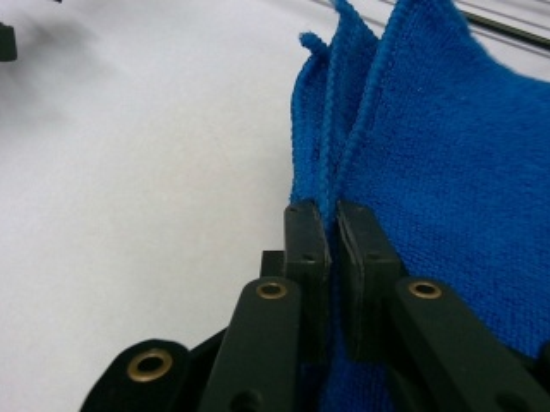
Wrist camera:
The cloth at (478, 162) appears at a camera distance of 15 cm.
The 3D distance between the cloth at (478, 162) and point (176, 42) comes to 22 cm.
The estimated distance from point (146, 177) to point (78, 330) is 8 cm.
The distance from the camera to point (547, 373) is 5 cm.
